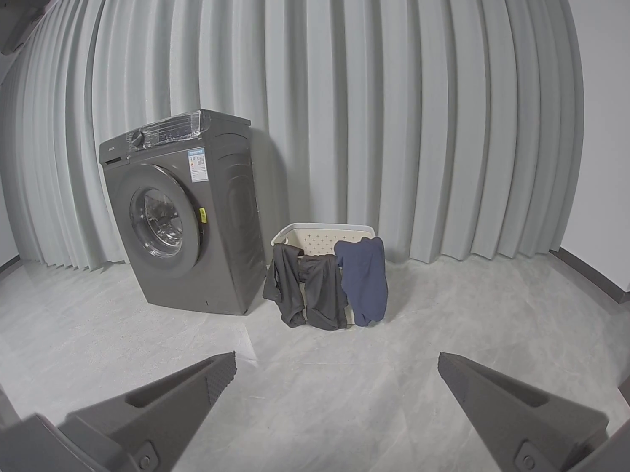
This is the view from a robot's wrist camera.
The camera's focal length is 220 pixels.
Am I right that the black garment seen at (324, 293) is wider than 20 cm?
No

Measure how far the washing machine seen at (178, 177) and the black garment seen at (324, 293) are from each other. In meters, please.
0.672 m

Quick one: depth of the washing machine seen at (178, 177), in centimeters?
66.0 cm

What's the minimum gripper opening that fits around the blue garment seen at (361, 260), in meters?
0.152 m

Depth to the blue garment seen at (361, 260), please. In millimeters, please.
722 mm

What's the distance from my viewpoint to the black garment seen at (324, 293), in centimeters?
77.3 cm

